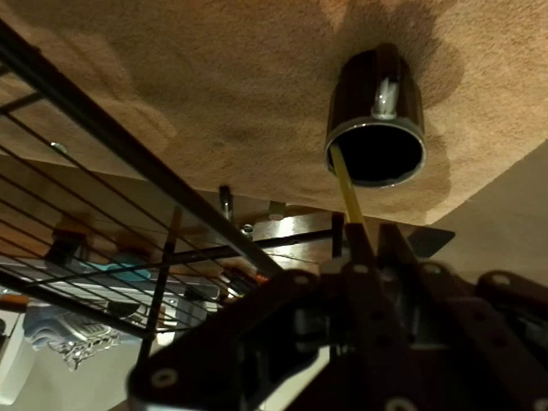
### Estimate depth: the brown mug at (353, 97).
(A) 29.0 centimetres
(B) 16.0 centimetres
A

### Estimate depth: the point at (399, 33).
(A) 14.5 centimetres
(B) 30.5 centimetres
B

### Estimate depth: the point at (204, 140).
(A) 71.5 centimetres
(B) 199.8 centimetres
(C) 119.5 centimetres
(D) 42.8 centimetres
D

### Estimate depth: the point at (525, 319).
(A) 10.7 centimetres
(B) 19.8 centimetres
A

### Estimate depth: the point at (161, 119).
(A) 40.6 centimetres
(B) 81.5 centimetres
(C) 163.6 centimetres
A

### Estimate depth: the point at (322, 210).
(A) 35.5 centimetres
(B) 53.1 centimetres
B

